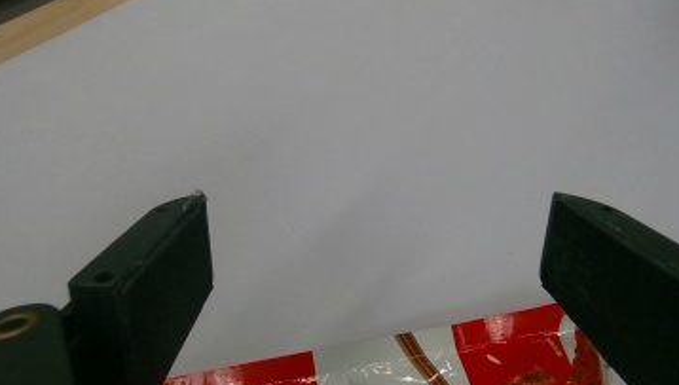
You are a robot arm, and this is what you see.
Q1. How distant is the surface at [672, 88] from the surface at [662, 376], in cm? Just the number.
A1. 26.3

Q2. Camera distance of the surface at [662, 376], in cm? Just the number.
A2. 6.9

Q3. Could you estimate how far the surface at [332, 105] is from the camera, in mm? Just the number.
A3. 257

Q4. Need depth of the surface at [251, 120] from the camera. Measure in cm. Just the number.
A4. 25.2

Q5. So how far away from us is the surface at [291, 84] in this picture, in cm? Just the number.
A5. 26.9

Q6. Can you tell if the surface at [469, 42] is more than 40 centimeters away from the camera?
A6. No

